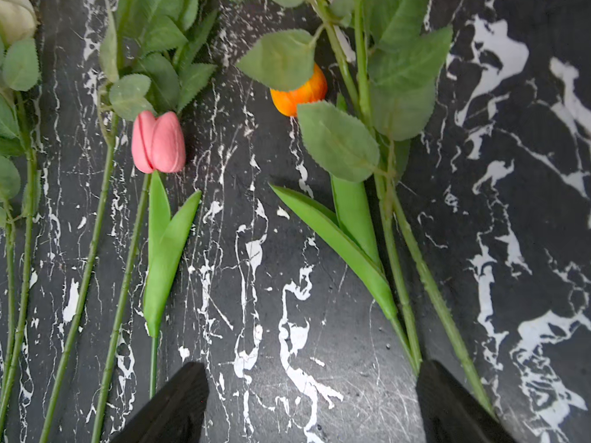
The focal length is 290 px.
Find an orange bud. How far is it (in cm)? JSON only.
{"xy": [312, 91], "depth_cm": 17.8}
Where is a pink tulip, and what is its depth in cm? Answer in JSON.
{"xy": [158, 152], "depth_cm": 21.5}
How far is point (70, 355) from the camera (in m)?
0.287
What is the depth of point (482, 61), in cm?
16.4
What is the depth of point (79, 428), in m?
0.276
